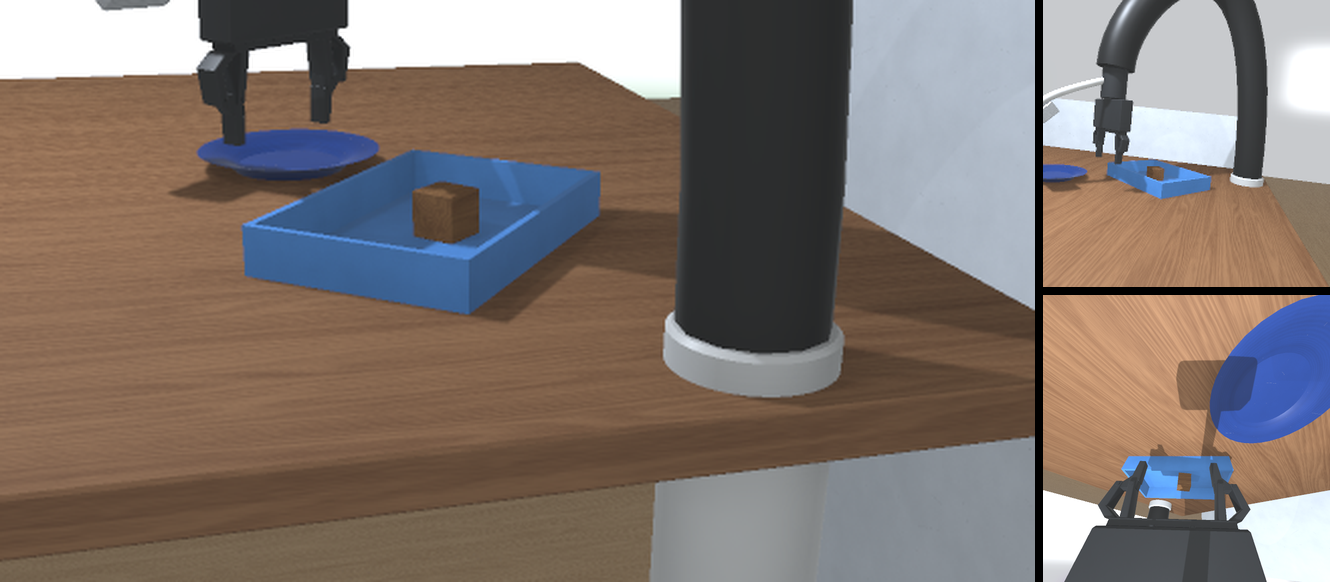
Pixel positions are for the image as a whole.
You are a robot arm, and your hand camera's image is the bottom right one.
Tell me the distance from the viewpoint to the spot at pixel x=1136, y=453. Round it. That's 9 inches.
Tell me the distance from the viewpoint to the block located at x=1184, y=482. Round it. That's 10 inches.
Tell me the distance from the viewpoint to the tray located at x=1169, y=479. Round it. That's 11 inches.
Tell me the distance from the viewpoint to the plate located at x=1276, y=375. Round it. That's 5 inches.
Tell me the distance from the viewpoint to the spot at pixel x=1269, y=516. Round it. That's 19 inches.
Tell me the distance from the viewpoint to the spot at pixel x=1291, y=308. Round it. That's 3 inches.
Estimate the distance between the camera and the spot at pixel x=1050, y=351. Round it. It's about 4 inches away.
